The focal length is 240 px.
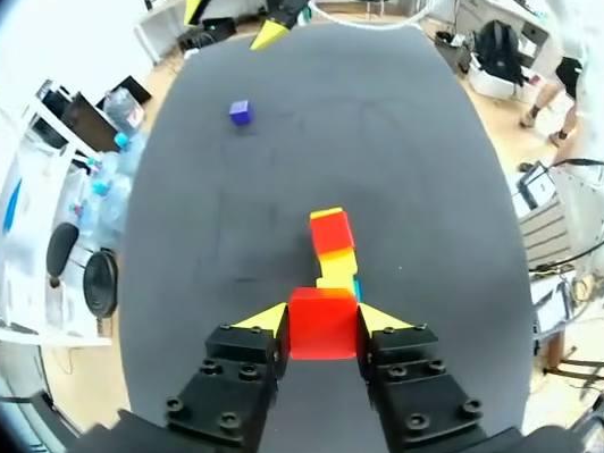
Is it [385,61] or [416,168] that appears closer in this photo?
[416,168]

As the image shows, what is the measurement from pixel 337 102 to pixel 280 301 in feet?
1.08

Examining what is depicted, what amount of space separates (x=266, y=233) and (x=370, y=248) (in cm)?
13.7

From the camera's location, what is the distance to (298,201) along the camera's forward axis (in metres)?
0.32

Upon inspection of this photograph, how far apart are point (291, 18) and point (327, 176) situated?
0.21 metres

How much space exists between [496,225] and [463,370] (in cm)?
21.7

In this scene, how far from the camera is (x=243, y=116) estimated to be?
36.6 cm

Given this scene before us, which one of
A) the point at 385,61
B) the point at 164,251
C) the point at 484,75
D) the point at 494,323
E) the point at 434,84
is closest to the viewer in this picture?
the point at 494,323

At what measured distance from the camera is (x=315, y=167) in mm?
337

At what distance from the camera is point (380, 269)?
282mm

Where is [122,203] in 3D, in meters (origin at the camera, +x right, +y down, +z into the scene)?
(-0.850, -0.094, 0.886)

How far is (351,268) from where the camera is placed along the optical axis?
0.665 feet

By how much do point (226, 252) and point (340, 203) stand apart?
168 millimetres

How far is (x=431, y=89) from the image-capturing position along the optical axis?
1.182 feet

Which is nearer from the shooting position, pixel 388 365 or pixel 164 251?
pixel 388 365

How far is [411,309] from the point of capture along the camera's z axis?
10.27 inches

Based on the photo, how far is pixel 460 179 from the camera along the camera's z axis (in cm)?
29.9

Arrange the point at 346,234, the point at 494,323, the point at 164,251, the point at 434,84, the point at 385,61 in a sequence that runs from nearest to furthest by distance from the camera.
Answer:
the point at 346,234 < the point at 494,323 < the point at 164,251 < the point at 434,84 < the point at 385,61

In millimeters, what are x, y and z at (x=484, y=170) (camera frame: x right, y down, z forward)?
(294, -88, 297)

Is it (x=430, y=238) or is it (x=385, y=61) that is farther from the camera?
(x=385, y=61)

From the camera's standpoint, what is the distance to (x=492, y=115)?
44.36 inches

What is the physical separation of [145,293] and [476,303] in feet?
1.60

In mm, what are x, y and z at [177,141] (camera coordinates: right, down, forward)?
(-246, -162, 400)
